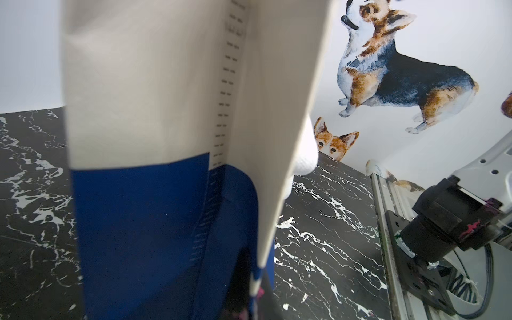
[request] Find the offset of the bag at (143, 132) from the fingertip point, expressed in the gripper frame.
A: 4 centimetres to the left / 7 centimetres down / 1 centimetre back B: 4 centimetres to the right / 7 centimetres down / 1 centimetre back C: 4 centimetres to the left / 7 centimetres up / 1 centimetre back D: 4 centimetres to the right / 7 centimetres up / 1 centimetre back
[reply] C
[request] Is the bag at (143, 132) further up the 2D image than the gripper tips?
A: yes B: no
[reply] A
